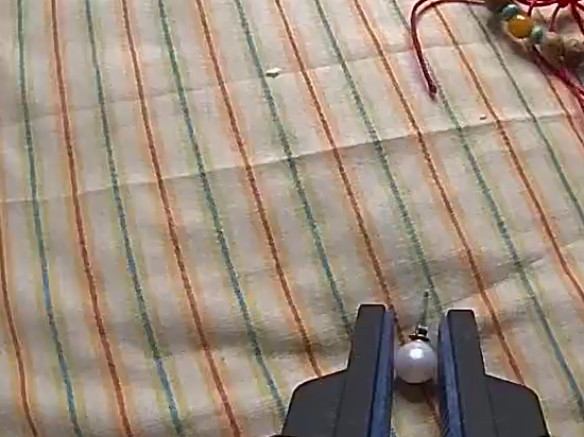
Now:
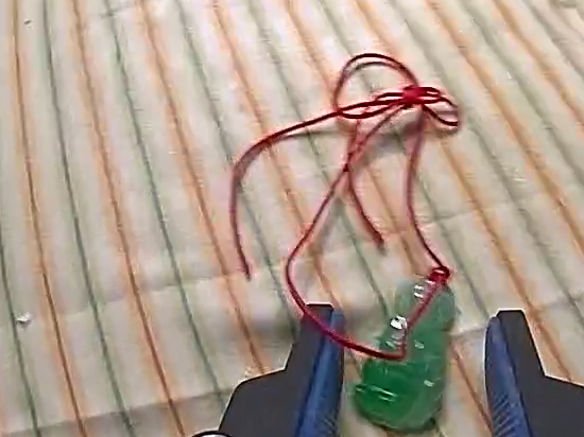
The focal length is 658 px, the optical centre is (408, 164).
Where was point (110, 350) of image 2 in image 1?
[359, 97]
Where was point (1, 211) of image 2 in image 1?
out of view
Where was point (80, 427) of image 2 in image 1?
[332, 159]
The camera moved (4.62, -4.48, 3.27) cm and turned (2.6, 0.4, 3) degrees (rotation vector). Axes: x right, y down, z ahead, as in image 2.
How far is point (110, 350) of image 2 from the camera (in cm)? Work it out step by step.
Match in image 1: (359, 97)
Lens distortion: too large to triangulate
Estimated depth ≈ 11.7 cm
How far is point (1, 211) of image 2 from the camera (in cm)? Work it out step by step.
Match in image 1: out of view, so can't triangulate
Estimated depth ≈ 12.8 cm
